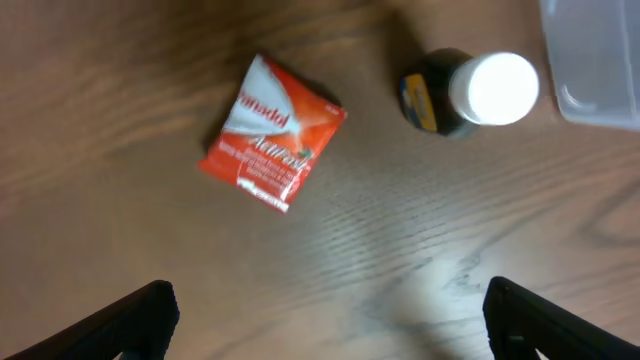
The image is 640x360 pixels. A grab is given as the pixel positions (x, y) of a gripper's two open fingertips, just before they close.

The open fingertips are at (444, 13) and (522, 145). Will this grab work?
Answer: Yes

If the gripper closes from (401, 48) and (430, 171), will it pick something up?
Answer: No

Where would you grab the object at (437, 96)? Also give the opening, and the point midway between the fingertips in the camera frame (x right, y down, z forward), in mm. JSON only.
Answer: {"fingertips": [[433, 32], [499, 151]], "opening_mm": 71, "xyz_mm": [74, -44, 165]}

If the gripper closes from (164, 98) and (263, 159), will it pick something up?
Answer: No

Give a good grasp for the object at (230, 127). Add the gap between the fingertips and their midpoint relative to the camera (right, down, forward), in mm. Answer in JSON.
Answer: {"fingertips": [[224, 106], [326, 168]], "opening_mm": 88, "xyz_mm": [-34, -32, 242]}

